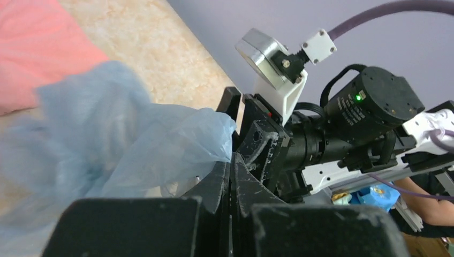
(1) Side of the salmon-pink cloth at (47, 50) with respect to the end effector: left or right?
Solution: left
(2) What forward distance along the gripper's pointing direction separates the fingertips from the salmon-pink cloth? Give it in cm. Digits only.
Solution: 29.0
